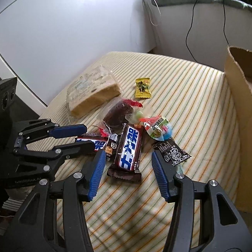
How far is the colourful lid @ [158, 127] from where the picture was taken? Measure in inches. Roughly is fine.
6 inches
How far is the small black sachet @ [171, 152] from where the picture was taken? Measure in inches. Roughly is fine.
5 inches
How far is point [95, 99] from where the picture was taken? Measure in inches. Roughly is fine.
8 inches
How far is point [139, 125] from where the picture was taken? Measure in inches. Roughly is fine.
6 inches
How far is point [81, 118] from where the picture was taken? Measure in inches. Roughly is fine.
9 inches
